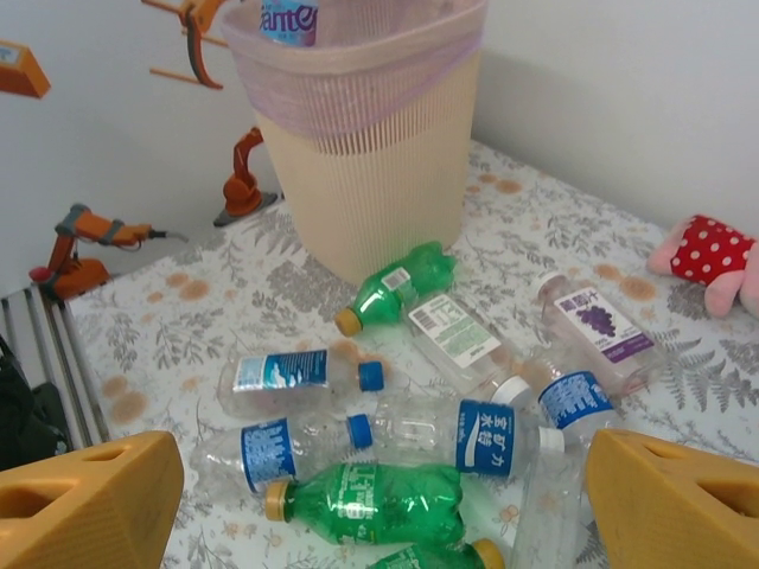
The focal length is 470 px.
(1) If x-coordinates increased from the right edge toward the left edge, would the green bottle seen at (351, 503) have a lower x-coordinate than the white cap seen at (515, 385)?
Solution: No
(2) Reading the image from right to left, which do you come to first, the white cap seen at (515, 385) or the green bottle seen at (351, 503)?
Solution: The white cap
